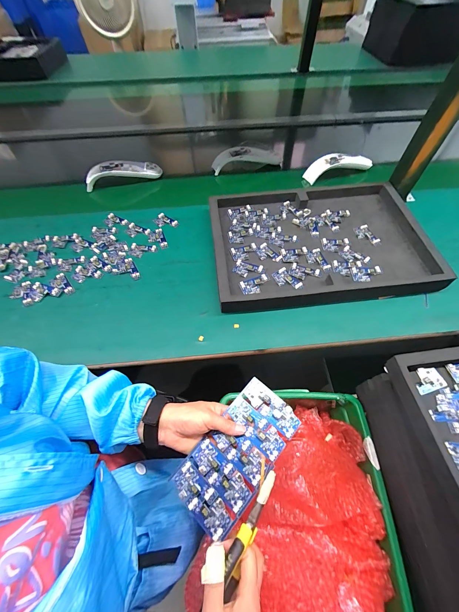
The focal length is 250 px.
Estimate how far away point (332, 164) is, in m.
0.651
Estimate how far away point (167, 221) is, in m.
0.579
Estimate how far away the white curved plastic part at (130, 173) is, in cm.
66.1
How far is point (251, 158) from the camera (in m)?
0.669
